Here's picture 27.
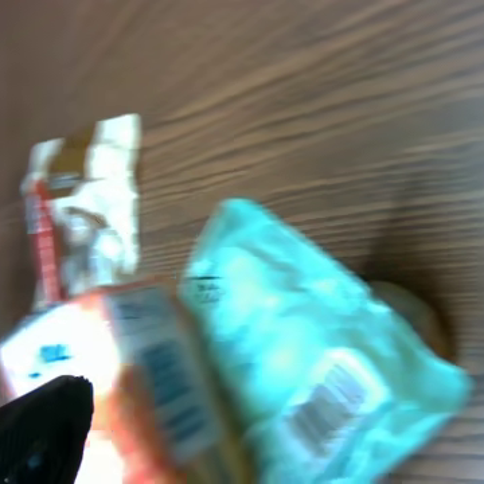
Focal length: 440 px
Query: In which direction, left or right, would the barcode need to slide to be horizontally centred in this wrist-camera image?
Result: left
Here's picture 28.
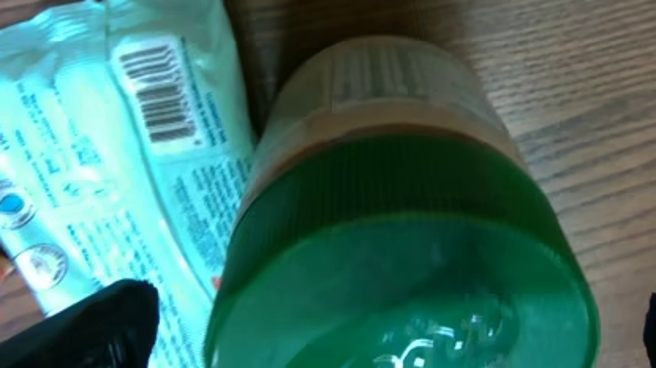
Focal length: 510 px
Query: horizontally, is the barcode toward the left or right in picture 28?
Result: left
